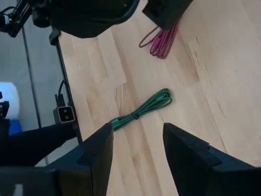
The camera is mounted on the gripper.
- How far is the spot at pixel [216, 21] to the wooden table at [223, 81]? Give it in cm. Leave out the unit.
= 9.7
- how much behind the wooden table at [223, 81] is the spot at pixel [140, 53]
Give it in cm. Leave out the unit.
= 8.6
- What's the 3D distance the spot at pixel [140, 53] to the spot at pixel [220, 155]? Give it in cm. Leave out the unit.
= 31.9
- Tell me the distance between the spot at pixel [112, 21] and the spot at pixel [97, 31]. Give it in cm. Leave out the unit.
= 1.7
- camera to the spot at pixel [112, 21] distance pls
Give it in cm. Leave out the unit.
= 15.0
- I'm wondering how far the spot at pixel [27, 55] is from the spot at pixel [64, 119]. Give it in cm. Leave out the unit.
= 257.5
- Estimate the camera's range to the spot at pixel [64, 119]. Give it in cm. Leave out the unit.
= 45.5
